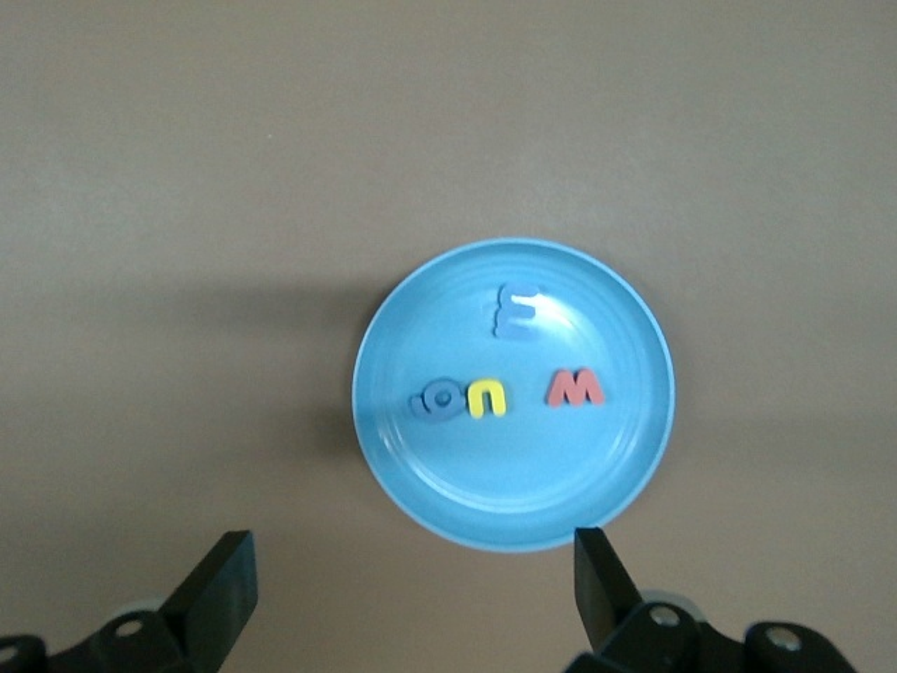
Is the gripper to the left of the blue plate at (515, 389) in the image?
yep
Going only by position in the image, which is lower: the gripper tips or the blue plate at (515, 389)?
The gripper tips.
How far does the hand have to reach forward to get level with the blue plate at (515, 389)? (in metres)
Approximately 0.189 metres.
